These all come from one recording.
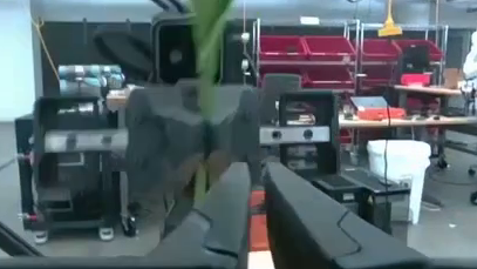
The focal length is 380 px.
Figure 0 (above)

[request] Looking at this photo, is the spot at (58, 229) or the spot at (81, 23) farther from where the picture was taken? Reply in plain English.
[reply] The spot at (81, 23) is further away.
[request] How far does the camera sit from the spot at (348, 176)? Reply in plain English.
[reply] Depth: 2.40 m.
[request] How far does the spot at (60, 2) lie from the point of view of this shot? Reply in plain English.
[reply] It's about 4.47 m away.
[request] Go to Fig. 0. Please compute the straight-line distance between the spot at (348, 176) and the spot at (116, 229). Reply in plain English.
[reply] About 1.64 m.
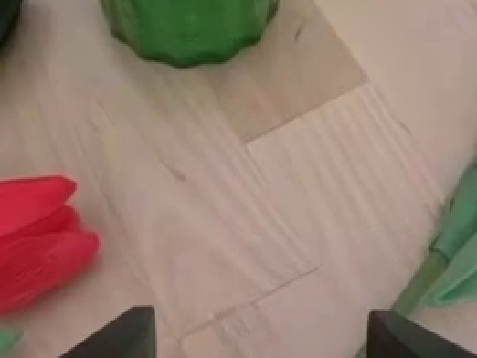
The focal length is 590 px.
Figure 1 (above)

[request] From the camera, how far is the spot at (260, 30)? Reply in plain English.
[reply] Close to 0.20 m.
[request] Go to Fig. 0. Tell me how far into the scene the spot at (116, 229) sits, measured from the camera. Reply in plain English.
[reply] Approximately 2.72 m.
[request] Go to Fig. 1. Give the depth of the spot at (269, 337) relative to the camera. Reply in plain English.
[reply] Estimated at 0.17 m.
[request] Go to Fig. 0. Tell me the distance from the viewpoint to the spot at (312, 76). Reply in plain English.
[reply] 4.17 m from the camera.
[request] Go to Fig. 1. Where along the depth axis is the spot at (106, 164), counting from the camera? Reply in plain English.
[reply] Close to 0.19 m.
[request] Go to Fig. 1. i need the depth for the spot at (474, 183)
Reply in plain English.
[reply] Maybe 0.17 m.
